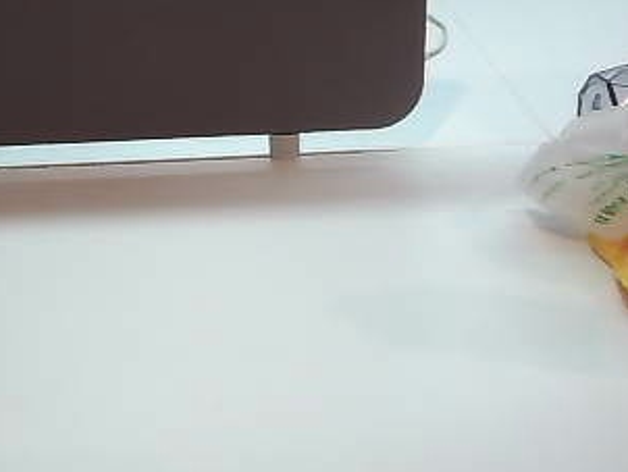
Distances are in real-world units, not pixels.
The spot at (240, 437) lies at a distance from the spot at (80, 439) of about 7.0 centimeters.
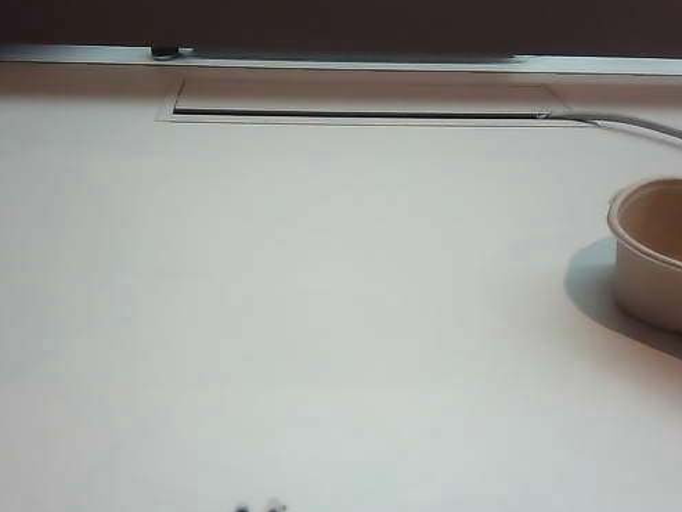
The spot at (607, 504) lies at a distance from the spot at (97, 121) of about 48.6 centimeters.
